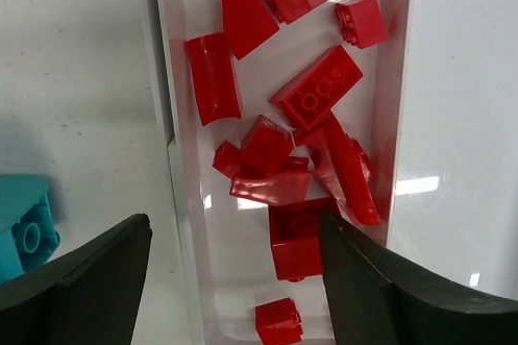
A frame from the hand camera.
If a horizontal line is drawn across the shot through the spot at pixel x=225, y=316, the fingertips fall above it.
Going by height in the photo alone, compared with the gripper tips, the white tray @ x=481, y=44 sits higher.
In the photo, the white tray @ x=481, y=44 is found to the right of the gripper.
